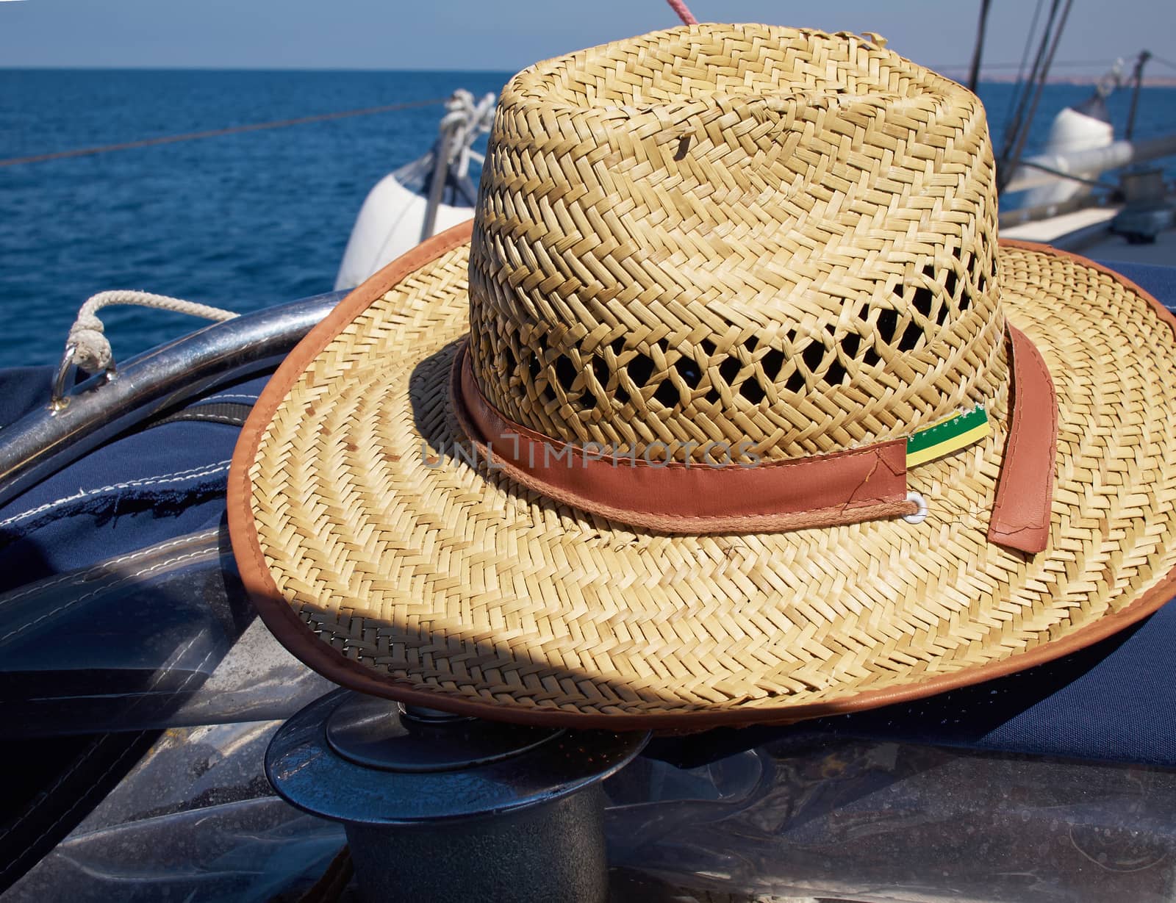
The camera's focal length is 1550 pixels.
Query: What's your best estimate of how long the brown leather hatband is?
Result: That's around 0.20 meters.
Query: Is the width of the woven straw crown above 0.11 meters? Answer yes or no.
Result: Yes
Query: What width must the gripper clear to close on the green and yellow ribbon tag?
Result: About 0.01 meters across.
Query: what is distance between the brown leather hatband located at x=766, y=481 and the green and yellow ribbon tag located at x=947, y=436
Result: About 0.07 meters, straight-line.
